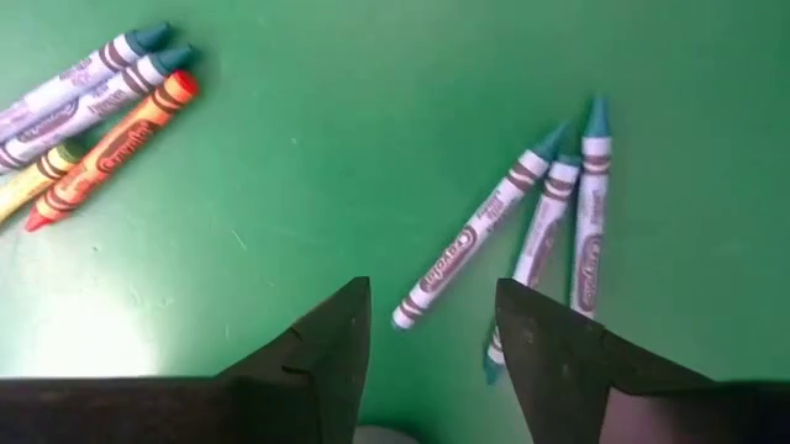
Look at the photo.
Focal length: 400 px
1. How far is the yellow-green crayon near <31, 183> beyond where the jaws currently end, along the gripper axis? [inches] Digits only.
1.6
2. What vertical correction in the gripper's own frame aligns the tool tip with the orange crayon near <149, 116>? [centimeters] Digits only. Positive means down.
-4.5
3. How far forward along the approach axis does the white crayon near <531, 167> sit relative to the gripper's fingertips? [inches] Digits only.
1.1
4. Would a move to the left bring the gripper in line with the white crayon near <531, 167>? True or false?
False.
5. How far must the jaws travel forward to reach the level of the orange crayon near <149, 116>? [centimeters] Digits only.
3.7
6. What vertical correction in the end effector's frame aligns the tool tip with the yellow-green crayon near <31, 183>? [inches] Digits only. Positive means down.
-0.8
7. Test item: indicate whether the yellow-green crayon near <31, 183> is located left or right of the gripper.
left
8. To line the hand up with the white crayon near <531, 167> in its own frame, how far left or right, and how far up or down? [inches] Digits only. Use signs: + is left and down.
(-1.2, -1.2)
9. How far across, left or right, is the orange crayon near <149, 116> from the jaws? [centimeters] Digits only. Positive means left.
+9.2
